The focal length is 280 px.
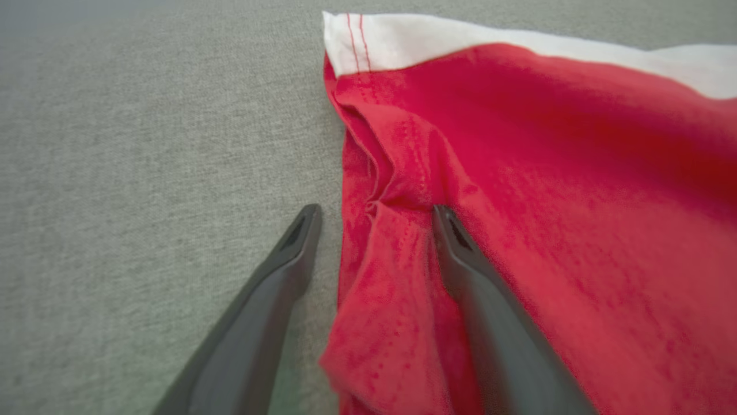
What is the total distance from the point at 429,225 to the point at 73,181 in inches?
5.12

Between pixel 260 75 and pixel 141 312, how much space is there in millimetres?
104

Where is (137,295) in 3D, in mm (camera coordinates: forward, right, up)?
(80, -68, -28)

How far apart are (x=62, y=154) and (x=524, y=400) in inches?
6.62

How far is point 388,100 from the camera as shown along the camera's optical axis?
108 millimetres

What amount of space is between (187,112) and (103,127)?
0.114 feet

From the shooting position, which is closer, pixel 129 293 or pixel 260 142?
pixel 129 293

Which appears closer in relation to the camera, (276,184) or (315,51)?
(276,184)

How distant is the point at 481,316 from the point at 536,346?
0.042 ft

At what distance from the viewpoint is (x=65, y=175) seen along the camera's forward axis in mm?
100

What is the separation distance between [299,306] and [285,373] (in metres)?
0.02

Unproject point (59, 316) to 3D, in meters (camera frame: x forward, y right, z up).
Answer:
(0.076, -0.090, -0.034)

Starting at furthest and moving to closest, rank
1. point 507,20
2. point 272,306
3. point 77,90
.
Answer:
point 507,20 → point 77,90 → point 272,306

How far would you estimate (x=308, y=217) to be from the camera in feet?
0.30

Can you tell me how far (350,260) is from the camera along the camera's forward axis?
88mm

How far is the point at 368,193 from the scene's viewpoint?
98 millimetres

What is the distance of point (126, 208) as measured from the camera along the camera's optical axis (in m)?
0.09

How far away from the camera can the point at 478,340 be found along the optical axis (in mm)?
66

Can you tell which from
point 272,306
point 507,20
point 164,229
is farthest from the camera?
point 507,20

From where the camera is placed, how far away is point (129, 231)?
0.294ft

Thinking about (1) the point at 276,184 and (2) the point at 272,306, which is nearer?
(2) the point at 272,306

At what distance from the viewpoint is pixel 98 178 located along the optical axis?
0.10 meters

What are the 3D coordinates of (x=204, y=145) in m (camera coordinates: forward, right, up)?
(0.107, -0.063, 0.021)
